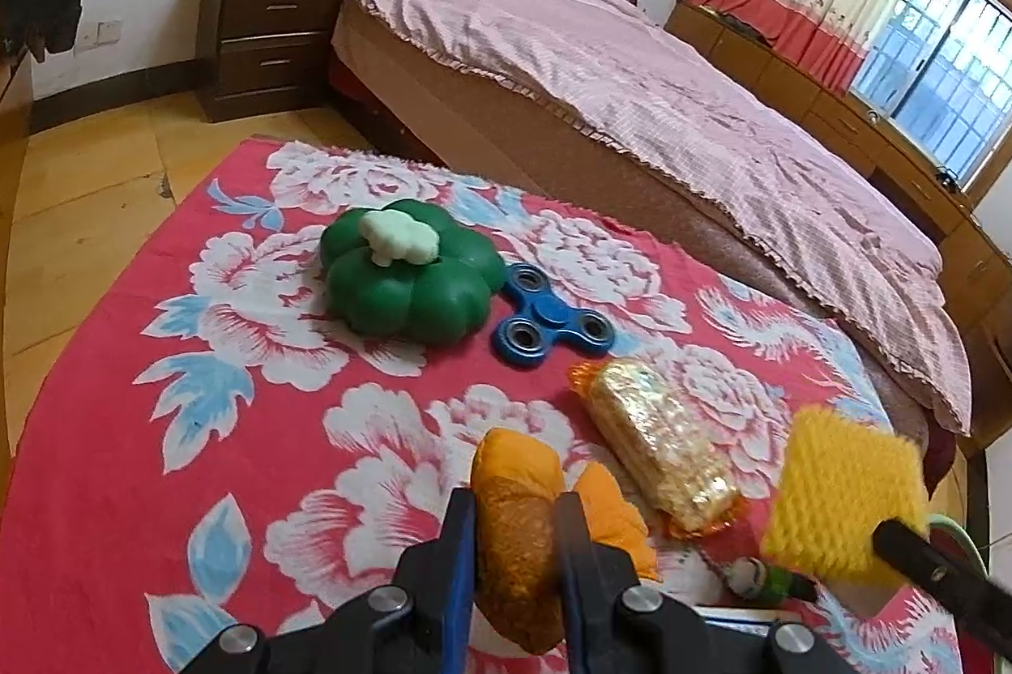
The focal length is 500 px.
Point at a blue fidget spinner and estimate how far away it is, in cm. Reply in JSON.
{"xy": [544, 322], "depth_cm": 25.8}
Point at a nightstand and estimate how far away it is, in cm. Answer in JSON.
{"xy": [269, 14], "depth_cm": 103.1}
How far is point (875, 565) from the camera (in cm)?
15.6
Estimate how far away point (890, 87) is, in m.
2.23
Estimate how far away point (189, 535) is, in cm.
13.9
